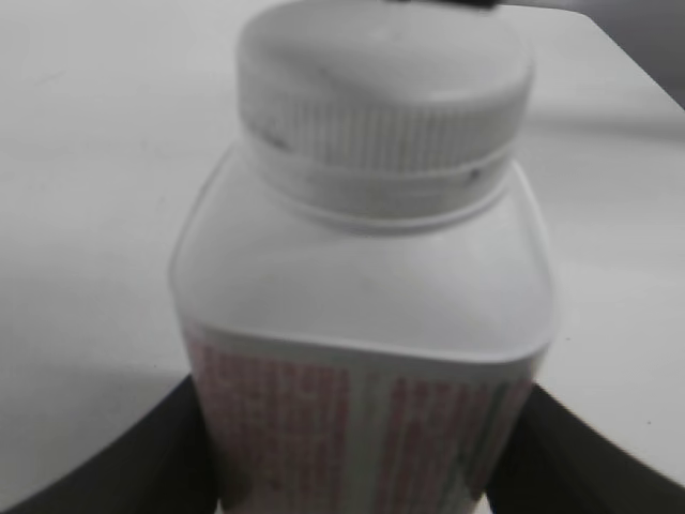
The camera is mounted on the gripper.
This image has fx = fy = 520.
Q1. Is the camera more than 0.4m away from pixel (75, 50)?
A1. no

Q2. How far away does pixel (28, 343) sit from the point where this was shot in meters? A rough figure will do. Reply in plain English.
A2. Along the camera's viewing axis, pixel (28, 343) is 0.16m out.

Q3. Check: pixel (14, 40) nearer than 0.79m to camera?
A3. yes

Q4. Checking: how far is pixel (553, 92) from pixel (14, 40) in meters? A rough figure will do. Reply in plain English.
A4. Measured in 3D, the distance from pixel (553, 92) to pixel (14, 40) is 0.33m.

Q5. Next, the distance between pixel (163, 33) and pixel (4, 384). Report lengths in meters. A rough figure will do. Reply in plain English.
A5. The distance from pixel (163, 33) to pixel (4, 384) is 0.26m.

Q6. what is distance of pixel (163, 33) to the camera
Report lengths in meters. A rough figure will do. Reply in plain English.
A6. Seen from the camera, pixel (163, 33) lies at a depth of 0.34m.

